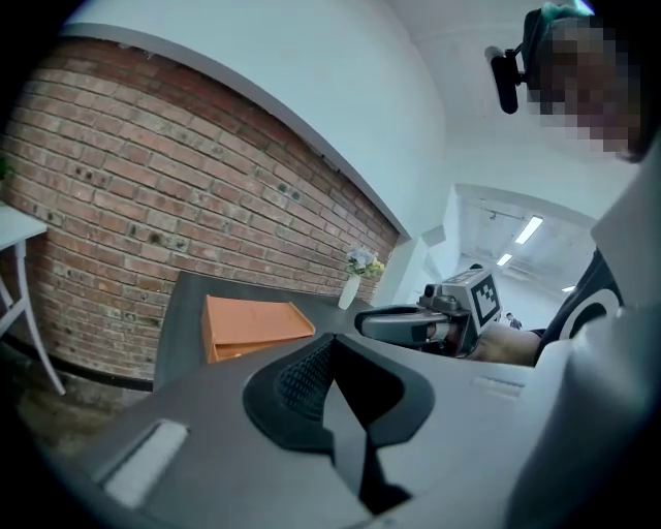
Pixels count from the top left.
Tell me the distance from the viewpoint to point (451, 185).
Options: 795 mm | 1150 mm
1150 mm
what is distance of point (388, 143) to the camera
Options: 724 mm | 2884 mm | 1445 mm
724 mm
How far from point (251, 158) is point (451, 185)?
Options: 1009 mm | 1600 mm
1600 mm
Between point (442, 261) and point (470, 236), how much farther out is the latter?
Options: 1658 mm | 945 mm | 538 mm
945 mm
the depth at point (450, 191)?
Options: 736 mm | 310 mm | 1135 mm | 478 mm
1135 mm
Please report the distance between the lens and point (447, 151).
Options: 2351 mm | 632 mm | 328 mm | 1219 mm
1219 mm
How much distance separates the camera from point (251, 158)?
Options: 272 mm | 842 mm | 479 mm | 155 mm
479 mm
